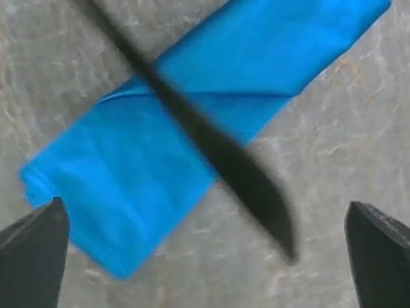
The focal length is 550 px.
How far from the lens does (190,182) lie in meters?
0.35

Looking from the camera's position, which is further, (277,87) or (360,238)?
(277,87)

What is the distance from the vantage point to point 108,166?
0.32m

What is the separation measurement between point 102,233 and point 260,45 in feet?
0.51

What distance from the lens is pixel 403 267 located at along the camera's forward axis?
0.11 metres

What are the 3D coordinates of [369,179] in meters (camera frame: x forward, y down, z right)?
(0.420, 0.020, 0.127)

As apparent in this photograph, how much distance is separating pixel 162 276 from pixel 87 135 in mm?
111

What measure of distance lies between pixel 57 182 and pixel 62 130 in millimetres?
37

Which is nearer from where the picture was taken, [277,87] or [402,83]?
[277,87]

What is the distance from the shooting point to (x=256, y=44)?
0.35 m

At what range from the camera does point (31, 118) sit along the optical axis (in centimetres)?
32.4

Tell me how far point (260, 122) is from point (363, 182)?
0.351 ft

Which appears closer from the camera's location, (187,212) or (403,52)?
(187,212)

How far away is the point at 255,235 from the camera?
1.269ft

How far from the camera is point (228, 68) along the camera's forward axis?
13.58 inches

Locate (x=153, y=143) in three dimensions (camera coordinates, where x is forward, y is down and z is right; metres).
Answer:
(0.334, -0.006, -0.031)

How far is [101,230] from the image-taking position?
326mm
